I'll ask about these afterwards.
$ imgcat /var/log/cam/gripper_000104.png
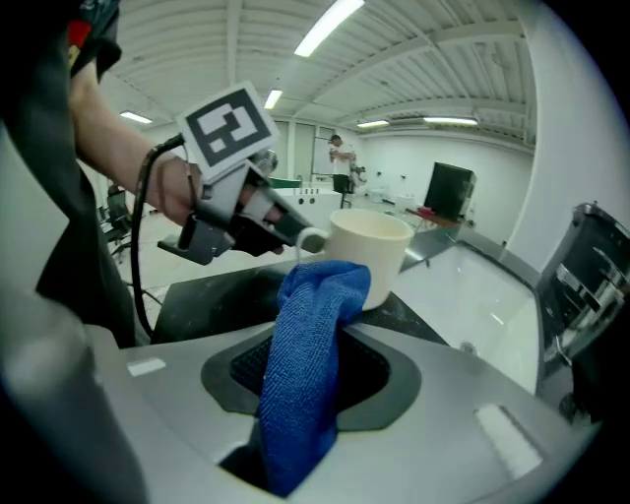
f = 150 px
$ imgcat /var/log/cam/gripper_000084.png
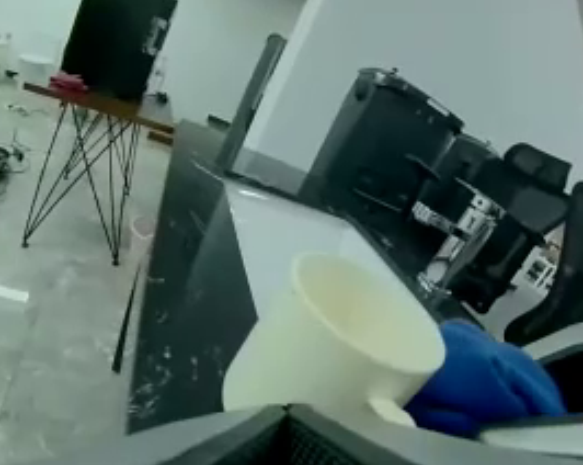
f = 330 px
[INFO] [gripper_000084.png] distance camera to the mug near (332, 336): 107 mm.
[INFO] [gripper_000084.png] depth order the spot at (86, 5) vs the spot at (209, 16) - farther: The spot at (209, 16).
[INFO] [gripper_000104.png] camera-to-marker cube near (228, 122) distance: 77 mm.
